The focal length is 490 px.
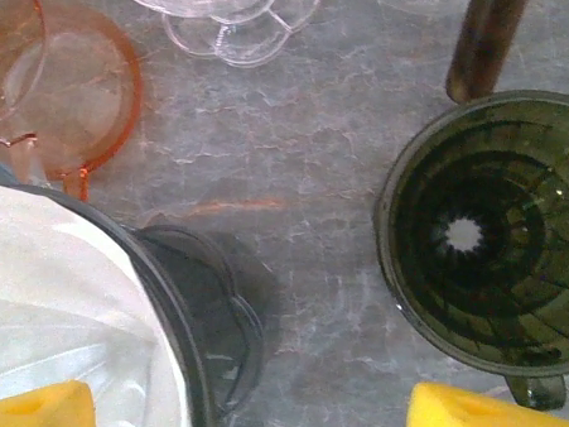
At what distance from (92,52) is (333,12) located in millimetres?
146

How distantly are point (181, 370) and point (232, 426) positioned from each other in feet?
0.643

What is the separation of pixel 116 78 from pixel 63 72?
0.036 metres

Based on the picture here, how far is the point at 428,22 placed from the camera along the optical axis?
277mm

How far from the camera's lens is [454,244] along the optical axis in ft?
0.880

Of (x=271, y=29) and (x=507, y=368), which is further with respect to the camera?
(x=271, y=29)

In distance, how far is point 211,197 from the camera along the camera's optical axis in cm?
28.3

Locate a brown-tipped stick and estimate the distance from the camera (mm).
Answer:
(486,36), 207 mm

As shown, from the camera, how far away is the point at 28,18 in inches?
11.53

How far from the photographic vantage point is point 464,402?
0.082 m

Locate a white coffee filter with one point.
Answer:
[5,288]

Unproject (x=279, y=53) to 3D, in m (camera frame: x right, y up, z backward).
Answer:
(-0.003, 0.091, -0.283)

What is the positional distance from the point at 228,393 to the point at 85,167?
164mm

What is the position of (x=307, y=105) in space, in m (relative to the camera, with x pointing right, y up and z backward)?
(0.012, 0.061, -0.281)

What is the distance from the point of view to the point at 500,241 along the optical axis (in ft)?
0.855

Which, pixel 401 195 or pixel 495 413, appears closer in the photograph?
pixel 495 413

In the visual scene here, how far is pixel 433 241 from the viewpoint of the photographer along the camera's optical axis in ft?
0.872

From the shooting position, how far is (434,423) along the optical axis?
0.271 feet

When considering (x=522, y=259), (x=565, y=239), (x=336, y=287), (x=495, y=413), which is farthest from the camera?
(x=336, y=287)

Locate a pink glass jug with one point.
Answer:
[32, 62]
